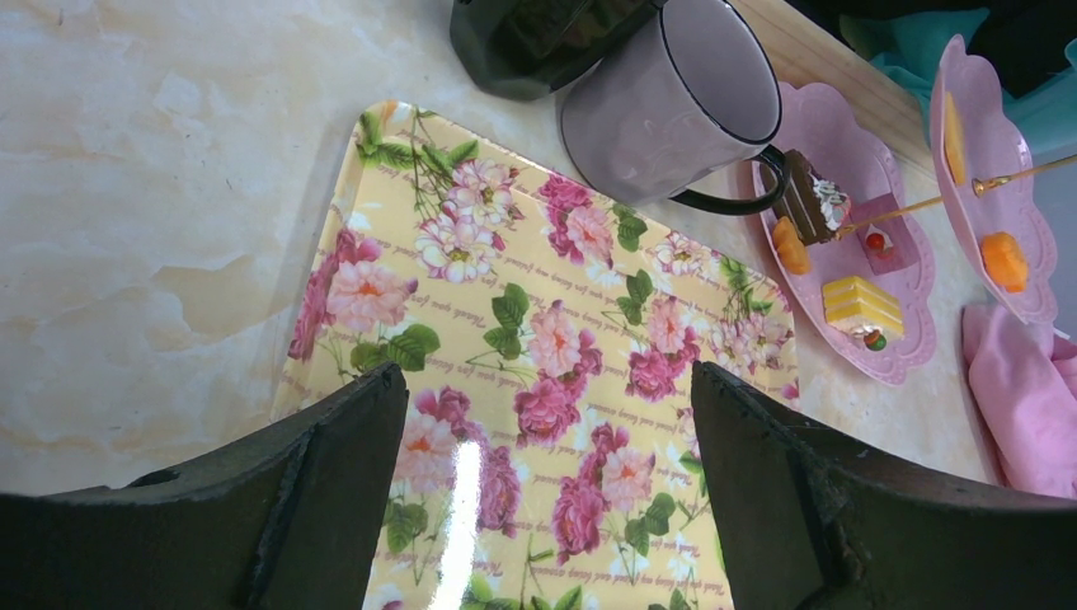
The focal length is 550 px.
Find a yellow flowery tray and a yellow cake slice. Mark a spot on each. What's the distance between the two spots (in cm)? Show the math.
Yellow flowery tray: at (544, 305), depth ≈ 27.2 cm
Yellow cake slice: at (861, 308), depth ≈ 39.6 cm
Difference across the image ≈ 23.0 cm
Depth difference = 39.6 - 27.2 = 12.4 cm
Straight-line distance = √(difference across the image² + depth difference²) = √(23.0² + 12.4²) = 26.1 cm
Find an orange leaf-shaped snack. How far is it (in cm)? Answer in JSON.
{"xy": [1000, 248], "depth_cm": 33.3}
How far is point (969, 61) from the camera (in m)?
0.388
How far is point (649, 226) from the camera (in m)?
0.315
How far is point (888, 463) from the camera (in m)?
0.082
